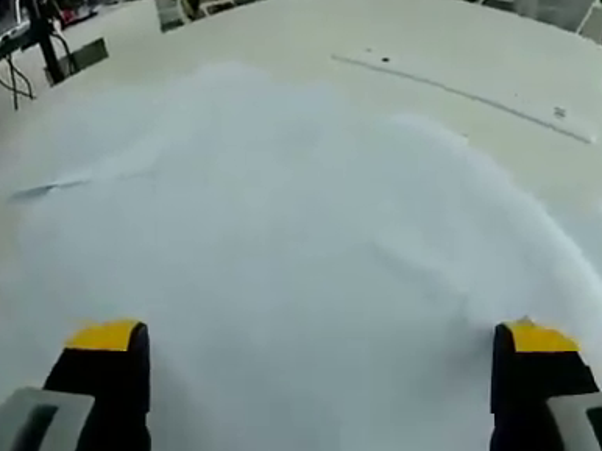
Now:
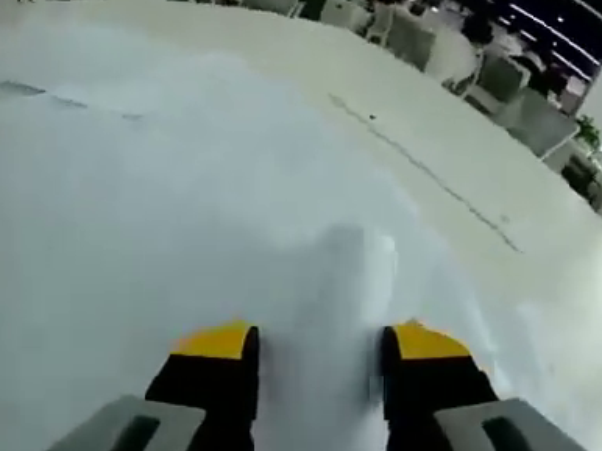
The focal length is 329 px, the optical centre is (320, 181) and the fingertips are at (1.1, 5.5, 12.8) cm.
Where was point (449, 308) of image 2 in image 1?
[528, 244]
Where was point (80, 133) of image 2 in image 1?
[106, 204]
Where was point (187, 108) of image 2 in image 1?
[196, 135]
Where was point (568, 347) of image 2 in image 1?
out of view
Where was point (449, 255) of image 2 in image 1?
[511, 178]
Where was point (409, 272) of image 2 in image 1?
[474, 218]
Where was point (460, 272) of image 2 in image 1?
[526, 194]
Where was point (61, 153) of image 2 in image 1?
[94, 232]
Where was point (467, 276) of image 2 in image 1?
[534, 196]
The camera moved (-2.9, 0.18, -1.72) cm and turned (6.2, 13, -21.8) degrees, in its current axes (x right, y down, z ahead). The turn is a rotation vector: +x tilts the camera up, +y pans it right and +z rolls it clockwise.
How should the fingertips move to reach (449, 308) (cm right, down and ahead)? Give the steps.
In image 1: (528, 244)
Lens distortion: too large to triangulate
Depth by eye ≈ 18.5 cm
Right of the camera ≈ 8.2 cm
Down from the camera ≈ 8.0 cm
From the fingertips = (right, down, depth) - fingertips = (8.2, 8.0, 18.5) - (1.1, 5.5, 12.8) = (7.1, 2.5, 5.7) cm
Between the fingers? no
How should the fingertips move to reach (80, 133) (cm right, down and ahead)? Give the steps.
In image 1: (106, 204)
Lens distortion: too large to triangulate
Depth by eye ≈ 17.3 cm
Right of the camera ≈ -15.8 cm
Down from the camera ≈ -3.1 cm
From the fingertips = (right, down, depth) - fingertips = (-15.8, -3.1, 17.3) - (1.1, 5.5, 12.8) = (-16.9, -8.6, 4.5) cm
Between the fingers? no
